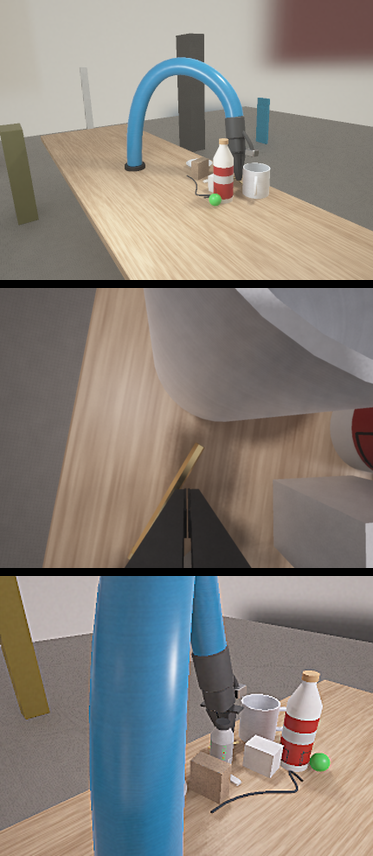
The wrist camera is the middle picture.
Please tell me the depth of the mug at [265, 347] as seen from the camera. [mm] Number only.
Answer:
24
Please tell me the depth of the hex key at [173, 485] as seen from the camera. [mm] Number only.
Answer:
107
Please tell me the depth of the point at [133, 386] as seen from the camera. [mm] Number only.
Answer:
110
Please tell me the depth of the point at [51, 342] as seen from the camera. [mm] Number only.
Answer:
734
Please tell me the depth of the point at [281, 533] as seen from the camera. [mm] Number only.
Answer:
114
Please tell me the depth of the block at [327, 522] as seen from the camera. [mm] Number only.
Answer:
82
